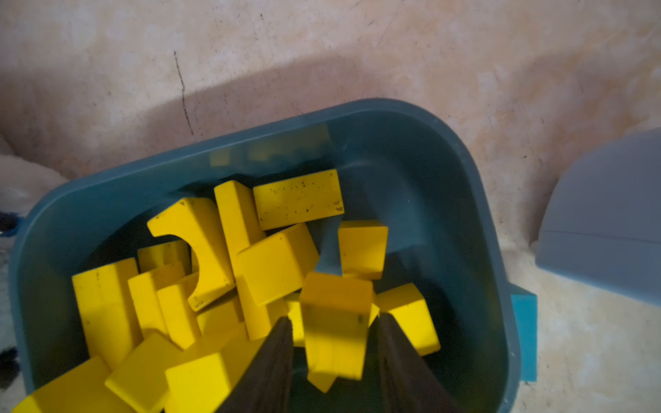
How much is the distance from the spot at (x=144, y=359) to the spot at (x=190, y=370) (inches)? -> roughly 1.7 inches
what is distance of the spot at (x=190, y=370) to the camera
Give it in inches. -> roughly 4.3 inches
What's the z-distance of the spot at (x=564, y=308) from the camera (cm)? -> roughly 16.6 centimetres
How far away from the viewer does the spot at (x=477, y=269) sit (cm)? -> roughly 11.8 centimetres
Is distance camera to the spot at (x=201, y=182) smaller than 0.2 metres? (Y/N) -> Y
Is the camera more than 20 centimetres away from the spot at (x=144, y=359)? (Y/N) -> N
